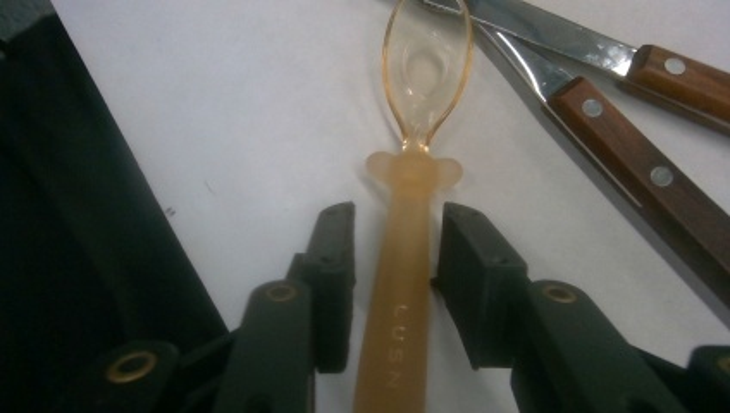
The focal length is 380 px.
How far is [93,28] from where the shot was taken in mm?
134

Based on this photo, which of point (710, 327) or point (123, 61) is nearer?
point (710, 327)

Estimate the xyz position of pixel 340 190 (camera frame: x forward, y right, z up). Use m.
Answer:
(0.117, -0.008, 0.005)

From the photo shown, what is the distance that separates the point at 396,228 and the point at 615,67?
0.085 metres

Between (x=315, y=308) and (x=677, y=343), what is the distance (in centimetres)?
10.4

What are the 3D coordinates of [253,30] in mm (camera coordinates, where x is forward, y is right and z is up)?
(131, -39, 62)

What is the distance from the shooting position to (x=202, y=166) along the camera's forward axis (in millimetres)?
121

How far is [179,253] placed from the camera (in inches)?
4.57

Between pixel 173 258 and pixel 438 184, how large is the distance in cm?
8.6

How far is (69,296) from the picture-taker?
0.503 feet

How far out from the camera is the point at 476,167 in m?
0.117

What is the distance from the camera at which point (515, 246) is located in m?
0.111

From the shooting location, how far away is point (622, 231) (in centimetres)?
11.1

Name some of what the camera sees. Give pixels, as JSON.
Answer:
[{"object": "amber see-through plastic spoon", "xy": [407, 276]}]

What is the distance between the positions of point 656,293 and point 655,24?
0.294ft

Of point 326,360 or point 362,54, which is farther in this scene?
point 362,54

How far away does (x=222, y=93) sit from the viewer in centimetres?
12.6

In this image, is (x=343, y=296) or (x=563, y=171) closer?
(x=343, y=296)
